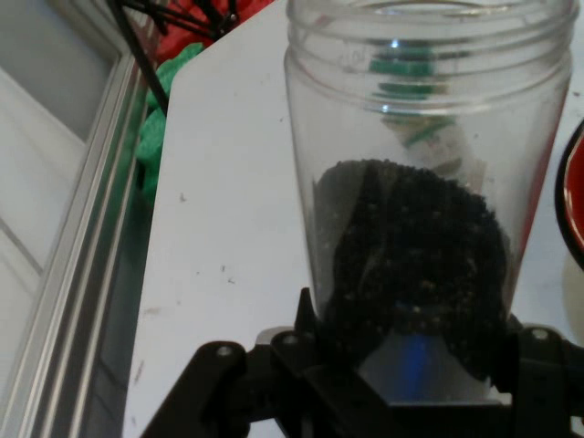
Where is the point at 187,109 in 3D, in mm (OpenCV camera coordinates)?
(-129, -134, 682)

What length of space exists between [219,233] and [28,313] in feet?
0.991

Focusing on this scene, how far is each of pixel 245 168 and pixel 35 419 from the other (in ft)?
0.973

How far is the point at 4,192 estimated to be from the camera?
27.46 inches

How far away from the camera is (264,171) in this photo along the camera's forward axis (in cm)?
49.9

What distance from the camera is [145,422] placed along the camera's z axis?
1.290 ft

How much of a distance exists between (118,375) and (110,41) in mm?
650

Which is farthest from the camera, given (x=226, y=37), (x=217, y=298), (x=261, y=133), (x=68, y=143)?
(x=68, y=143)

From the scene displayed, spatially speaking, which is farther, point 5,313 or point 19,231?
point 19,231

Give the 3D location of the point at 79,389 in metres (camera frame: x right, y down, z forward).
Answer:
(-0.215, 0.173, 0.563)

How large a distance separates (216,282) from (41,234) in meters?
0.380

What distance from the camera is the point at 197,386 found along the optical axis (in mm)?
120

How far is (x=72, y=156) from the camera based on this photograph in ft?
2.763

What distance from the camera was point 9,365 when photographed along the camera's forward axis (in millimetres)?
591

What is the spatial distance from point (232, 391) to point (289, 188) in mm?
337

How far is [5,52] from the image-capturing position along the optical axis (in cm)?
81.2

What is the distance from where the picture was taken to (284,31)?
652 millimetres

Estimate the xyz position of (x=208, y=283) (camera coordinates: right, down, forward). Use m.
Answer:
(-0.068, 0.053, 0.448)

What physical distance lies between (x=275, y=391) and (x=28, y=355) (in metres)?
0.519

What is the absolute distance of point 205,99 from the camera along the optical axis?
0.668m

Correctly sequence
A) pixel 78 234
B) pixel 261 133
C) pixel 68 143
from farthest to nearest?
pixel 68 143, pixel 78 234, pixel 261 133

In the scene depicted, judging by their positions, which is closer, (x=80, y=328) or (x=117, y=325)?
(x=80, y=328)

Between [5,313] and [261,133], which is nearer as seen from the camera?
[261,133]
